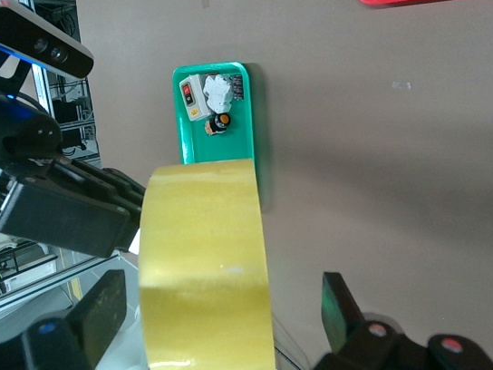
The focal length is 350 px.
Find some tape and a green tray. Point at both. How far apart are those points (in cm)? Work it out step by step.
Tape: pixel (205, 297), depth ≈ 14.9 cm
Green tray: pixel (235, 143), depth ≈ 80.6 cm
Offset across the image ≈ 8.6 cm
Depth offset = 80.6 − 14.9 = 65.7 cm
Distance = √(offset across the image² + depth offset²) = √(8.6² + 65.7²) = 66.3 cm
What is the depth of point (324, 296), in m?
0.144
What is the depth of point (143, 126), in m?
1.100
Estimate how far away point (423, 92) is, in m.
0.519
